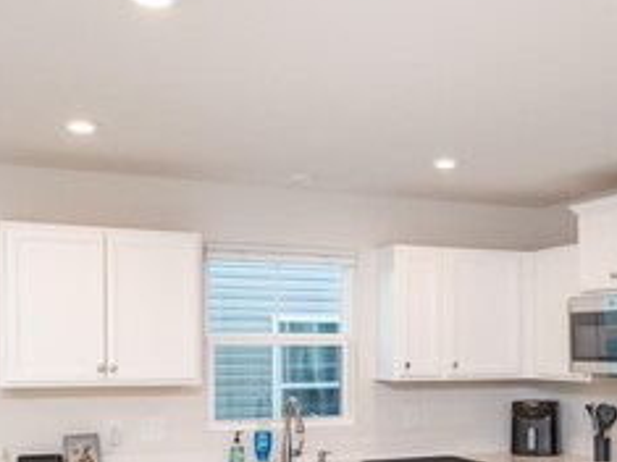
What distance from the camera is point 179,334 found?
4543 millimetres

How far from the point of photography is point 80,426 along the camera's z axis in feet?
15.1

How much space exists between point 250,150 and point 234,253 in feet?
3.18

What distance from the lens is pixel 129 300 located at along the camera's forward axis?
14.7 ft

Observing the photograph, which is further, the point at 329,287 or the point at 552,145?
the point at 329,287

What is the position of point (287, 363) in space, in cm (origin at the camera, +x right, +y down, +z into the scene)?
(-11, 76, 512)

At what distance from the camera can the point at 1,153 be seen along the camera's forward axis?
4.41 metres

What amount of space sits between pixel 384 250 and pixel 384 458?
1219 mm

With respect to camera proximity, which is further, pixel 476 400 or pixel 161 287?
pixel 476 400

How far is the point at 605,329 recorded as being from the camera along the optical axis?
14.2ft

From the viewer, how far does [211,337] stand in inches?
195

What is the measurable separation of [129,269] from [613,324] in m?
2.37

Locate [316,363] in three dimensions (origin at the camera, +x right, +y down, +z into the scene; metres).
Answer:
(0.05, 0.77, 5.18)

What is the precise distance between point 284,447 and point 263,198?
4.53 feet

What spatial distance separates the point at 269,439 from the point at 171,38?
2703mm

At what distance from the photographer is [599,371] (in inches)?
172

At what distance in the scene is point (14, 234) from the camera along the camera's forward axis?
435cm

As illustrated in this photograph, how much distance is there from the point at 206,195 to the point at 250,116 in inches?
55.2

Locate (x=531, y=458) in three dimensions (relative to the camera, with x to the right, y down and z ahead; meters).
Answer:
(1.31, 1.34, 5.06)

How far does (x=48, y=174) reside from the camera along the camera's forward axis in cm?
474
